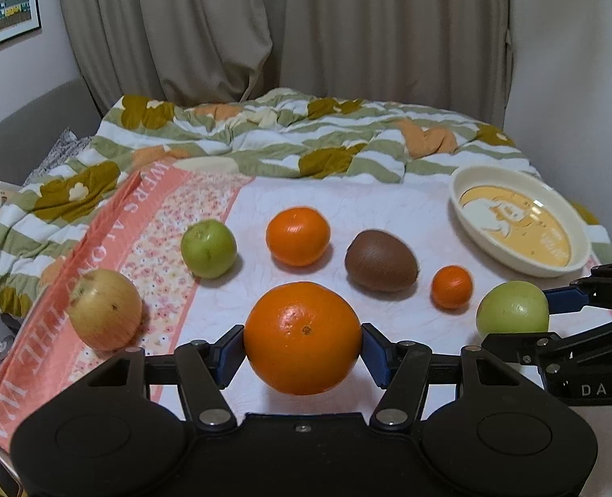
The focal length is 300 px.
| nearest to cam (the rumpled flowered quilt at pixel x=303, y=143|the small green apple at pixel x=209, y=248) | The small green apple |
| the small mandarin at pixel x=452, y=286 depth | 22.0 centimeters |
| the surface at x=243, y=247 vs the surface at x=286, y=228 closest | The surface at x=286, y=228 |
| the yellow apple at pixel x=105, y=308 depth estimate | 19.4 centimeters |
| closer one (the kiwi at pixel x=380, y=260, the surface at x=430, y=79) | The kiwi at pixel x=380, y=260 |
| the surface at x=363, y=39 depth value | 109.5 centimeters |
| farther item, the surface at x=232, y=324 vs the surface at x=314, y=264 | The surface at x=314, y=264 |
